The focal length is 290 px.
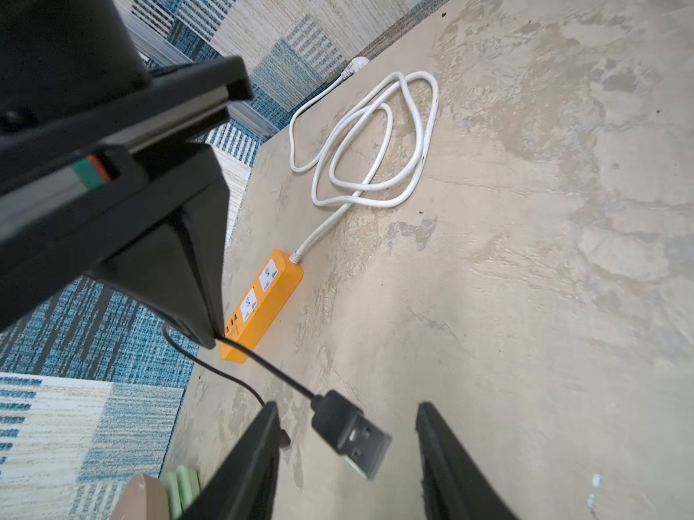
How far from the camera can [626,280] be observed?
6.55 inches

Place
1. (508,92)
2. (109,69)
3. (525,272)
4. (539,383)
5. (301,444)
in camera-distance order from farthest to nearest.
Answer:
(301,444), (508,92), (525,272), (539,383), (109,69)

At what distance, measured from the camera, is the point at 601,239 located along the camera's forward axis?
18.1cm

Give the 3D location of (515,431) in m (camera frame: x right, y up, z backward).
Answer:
(0.103, -0.098, -0.179)

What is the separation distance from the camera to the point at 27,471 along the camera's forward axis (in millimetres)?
413

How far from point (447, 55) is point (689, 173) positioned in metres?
0.27

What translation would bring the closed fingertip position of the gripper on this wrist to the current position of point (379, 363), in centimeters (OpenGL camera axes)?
(2.7, -3.9, -16.6)

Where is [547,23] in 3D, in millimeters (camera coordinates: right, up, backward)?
(186, 205, -261)

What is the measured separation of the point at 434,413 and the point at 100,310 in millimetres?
585

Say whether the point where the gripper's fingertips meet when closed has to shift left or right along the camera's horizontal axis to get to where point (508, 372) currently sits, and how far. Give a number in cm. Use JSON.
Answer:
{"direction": "right", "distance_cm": 10.5}

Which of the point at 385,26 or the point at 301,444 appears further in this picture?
the point at 385,26

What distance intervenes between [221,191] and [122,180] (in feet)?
0.11

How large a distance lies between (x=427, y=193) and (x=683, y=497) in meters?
0.24

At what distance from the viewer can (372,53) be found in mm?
504

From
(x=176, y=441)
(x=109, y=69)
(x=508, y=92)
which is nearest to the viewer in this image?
(x=109, y=69)

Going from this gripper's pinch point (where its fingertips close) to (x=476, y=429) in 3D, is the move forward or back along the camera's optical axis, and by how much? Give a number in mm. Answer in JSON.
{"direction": "forward", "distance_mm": 97}

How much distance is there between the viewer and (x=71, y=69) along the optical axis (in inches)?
2.41

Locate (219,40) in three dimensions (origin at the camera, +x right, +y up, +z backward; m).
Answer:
(-0.244, 0.397, -0.555)

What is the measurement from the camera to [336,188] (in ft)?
1.33

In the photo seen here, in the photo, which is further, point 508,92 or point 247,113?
point 247,113

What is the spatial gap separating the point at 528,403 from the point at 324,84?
0.63 meters

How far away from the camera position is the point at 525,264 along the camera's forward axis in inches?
8.12

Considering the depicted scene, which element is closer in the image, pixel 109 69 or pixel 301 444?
pixel 109 69

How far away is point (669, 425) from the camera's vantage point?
13.9 cm

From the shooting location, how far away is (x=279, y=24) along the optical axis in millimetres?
521

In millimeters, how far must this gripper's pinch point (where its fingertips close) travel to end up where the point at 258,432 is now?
31

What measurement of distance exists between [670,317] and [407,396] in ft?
0.54
